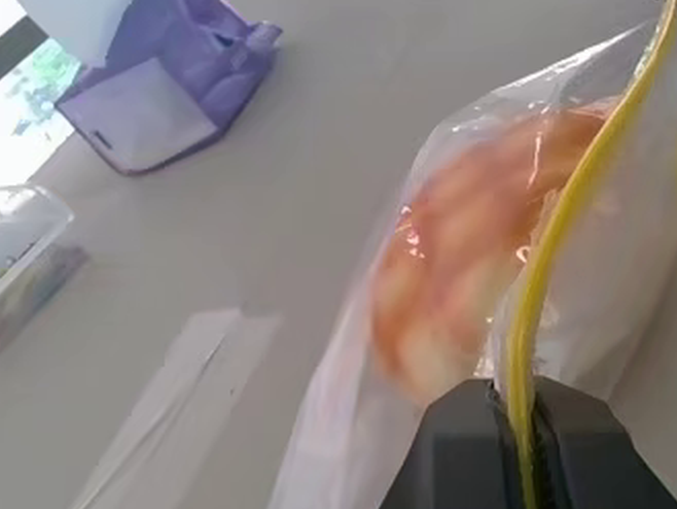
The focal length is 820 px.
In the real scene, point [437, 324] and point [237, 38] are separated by 39.4 cm, point to point.
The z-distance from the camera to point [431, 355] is 18.7 cm.
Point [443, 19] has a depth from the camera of 44.4 cm.
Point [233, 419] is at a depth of 27.5 cm.
